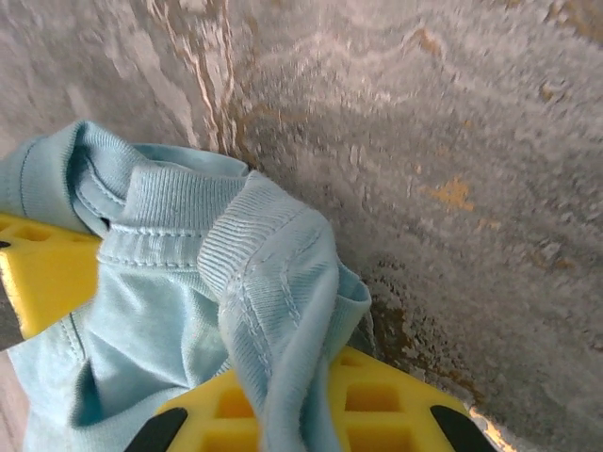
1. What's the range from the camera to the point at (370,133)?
The point at (370,133) sits 10.2 cm from the camera.
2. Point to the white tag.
I don't see the white tag anywhere in the frame.
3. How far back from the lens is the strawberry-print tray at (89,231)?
I can't see the strawberry-print tray here.
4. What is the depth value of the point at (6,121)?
The depth at the point at (6,121) is 25.6 cm.
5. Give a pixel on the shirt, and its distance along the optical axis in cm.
(179,301), 11.5 cm
